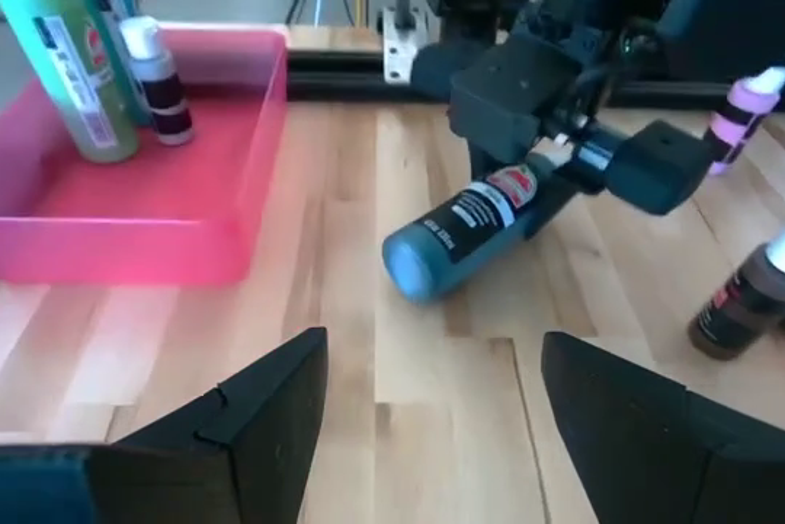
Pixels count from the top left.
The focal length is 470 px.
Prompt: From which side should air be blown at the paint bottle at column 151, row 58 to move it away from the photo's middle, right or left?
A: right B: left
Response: A

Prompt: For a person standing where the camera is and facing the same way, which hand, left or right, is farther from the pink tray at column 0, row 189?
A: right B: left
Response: A

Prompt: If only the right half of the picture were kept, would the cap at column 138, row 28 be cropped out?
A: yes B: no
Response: A

